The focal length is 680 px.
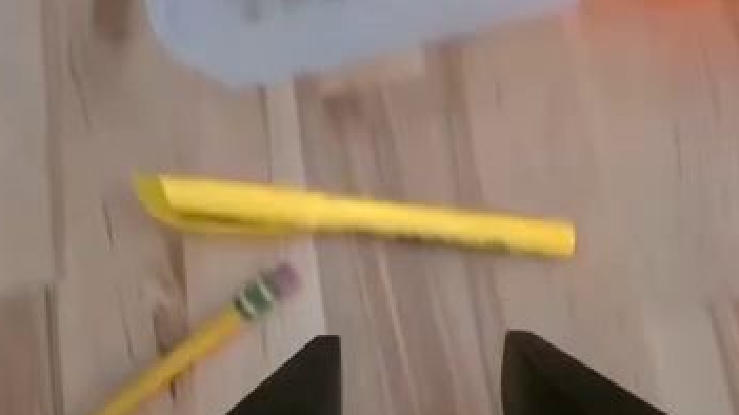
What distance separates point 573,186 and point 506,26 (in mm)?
56

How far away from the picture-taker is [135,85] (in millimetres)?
244

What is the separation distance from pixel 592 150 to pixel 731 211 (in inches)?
1.59

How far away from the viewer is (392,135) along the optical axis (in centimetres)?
21.6

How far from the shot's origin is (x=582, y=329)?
7.35 inches

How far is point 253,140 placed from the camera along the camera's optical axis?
22.7cm

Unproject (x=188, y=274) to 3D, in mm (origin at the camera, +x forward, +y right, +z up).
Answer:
(218, -59, -22)

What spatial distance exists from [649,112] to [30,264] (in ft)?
0.680

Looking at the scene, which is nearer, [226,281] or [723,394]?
[723,394]

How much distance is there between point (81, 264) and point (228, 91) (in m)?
0.077

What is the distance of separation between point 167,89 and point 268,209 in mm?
67

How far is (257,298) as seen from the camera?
0.205 meters

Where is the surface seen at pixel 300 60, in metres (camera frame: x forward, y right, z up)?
(0.216, -0.022, 0.046)

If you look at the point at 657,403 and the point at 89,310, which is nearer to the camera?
the point at 657,403

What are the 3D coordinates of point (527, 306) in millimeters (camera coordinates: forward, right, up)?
(192, 44, -28)

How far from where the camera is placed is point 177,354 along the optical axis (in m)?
0.206

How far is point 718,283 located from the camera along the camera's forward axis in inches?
7.19

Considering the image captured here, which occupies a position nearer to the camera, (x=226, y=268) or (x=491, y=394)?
(x=491, y=394)

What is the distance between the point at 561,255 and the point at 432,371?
4.9 centimetres

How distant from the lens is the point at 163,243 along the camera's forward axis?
8.80 inches

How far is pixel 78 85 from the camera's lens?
25.0 centimetres
